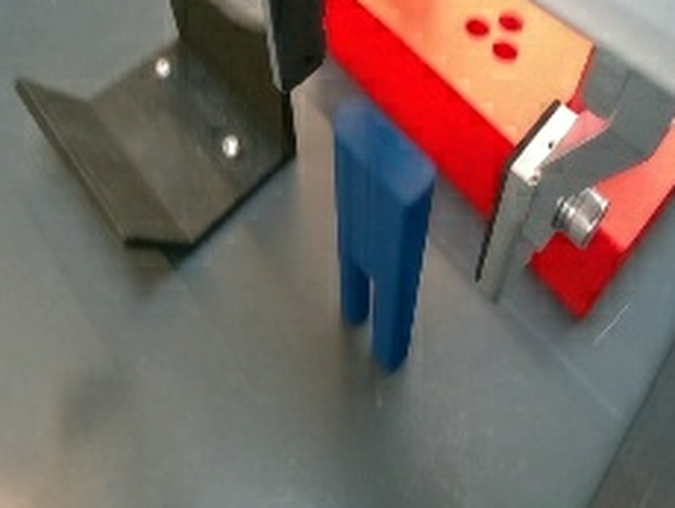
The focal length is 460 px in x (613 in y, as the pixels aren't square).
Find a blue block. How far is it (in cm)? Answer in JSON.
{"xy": [385, 186], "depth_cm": 14.6}
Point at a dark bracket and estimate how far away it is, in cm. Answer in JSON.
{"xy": [183, 139], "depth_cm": 27.9}
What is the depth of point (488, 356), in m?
0.23
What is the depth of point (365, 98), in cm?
30.5
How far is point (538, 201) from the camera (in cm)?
10.6
